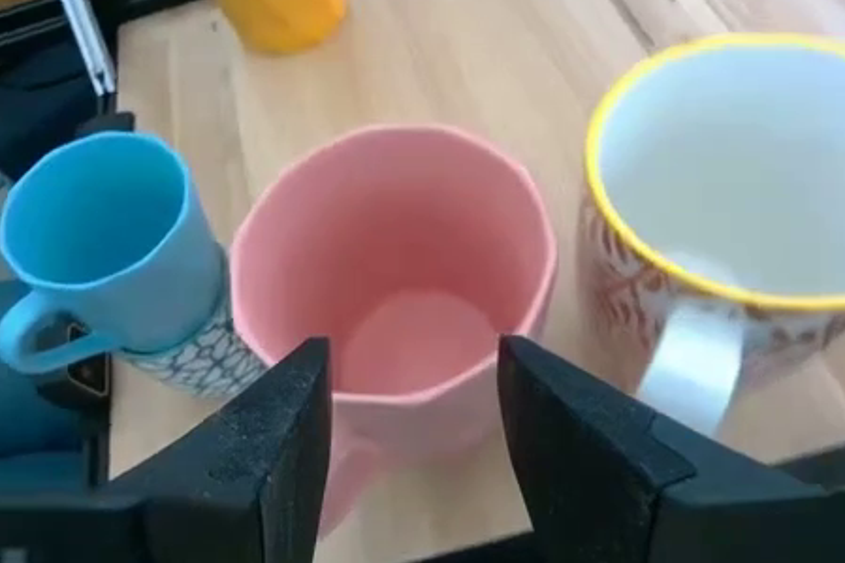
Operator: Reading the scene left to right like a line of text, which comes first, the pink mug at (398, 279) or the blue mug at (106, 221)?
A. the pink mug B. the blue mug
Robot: B
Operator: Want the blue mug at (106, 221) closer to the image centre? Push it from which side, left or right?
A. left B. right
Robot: A
